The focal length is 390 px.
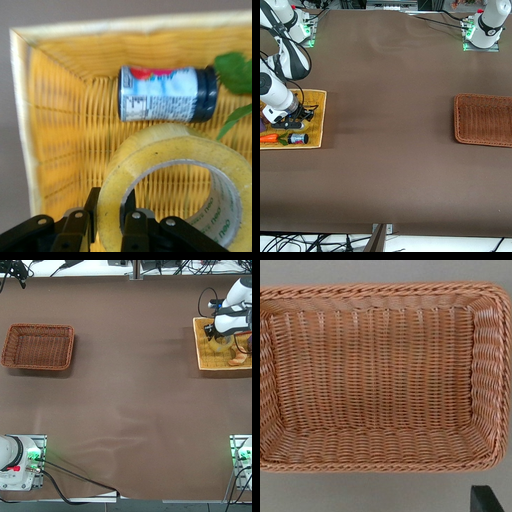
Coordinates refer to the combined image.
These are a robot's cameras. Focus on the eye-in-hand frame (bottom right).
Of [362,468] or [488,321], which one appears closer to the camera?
[488,321]

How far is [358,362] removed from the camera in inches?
20.65

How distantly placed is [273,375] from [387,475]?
0.717 ft

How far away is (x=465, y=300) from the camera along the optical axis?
0.466m

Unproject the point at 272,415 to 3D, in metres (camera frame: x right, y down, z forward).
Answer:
(-0.158, 0.040, 0.538)

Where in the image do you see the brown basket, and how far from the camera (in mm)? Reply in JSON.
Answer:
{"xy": [359, 290], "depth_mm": 440}

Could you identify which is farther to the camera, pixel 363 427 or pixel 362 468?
pixel 363 427

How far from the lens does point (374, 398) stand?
54.0cm

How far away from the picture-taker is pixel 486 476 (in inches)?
22.56

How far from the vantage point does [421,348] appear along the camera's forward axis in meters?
0.515

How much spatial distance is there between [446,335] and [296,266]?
217 mm

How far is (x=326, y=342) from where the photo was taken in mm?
516

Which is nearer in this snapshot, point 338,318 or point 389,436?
point 338,318

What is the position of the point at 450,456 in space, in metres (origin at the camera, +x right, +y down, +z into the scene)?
(0.085, 0.092, 0.514)

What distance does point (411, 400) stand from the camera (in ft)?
1.766

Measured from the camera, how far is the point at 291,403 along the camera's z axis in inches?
21.49

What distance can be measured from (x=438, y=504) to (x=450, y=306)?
295mm

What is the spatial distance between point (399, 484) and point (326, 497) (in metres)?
0.112
